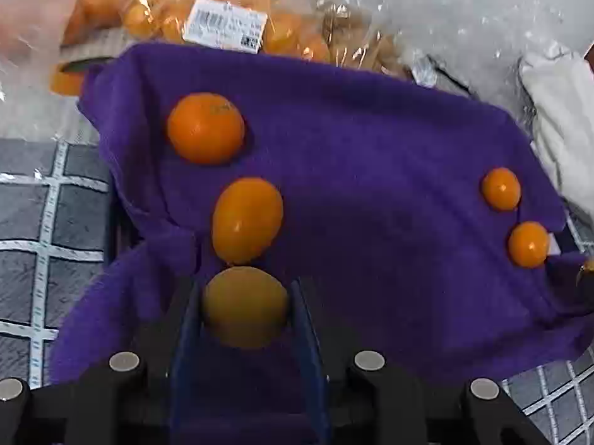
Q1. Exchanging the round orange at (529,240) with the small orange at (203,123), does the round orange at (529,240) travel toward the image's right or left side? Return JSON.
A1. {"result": "left"}

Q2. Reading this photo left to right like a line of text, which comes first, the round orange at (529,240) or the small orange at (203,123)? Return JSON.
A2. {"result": "the small orange"}

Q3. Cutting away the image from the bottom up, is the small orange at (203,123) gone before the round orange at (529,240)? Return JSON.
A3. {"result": "no"}

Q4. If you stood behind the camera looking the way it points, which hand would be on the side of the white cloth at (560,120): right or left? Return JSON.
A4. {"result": "right"}

